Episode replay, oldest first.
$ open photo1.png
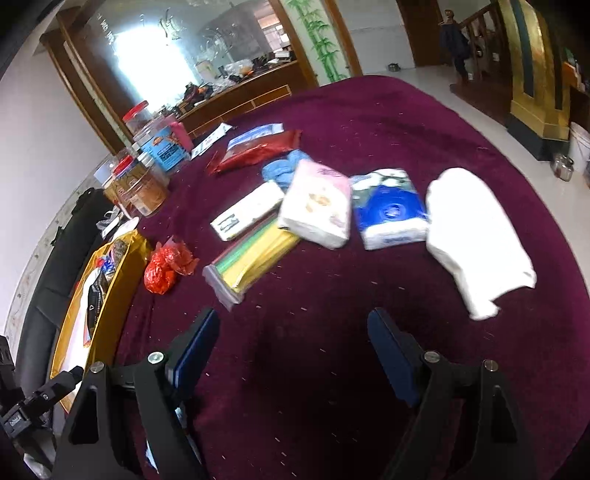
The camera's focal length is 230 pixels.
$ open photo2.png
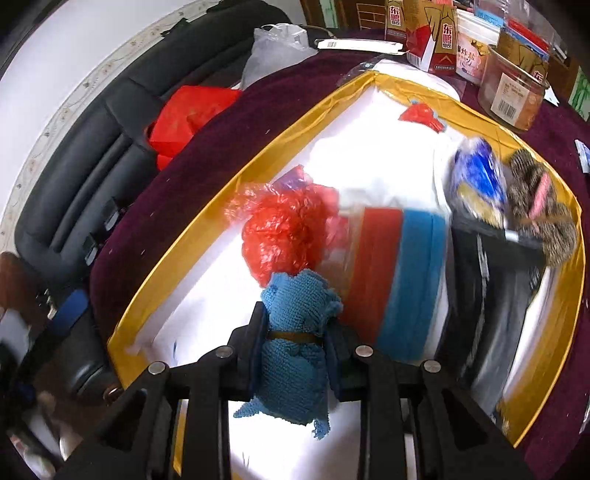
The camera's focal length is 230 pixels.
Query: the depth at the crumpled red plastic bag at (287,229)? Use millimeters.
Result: 115
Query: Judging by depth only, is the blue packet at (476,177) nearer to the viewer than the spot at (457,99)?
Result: yes
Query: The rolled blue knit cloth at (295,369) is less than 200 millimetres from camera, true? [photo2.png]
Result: yes
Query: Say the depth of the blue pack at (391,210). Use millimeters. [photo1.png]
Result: 158
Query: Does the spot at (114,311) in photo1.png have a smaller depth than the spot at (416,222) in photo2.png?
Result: no
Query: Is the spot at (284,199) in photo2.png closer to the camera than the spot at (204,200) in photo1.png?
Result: yes
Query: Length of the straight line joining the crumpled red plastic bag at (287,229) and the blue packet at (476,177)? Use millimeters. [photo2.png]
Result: 121
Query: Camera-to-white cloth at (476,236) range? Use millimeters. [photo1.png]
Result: 113
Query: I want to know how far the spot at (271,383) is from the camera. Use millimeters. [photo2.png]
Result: 79
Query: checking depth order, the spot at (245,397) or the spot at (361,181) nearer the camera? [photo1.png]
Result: spot at (245,397)
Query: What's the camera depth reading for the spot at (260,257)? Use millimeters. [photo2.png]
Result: 120
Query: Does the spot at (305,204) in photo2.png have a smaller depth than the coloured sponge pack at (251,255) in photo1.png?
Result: yes
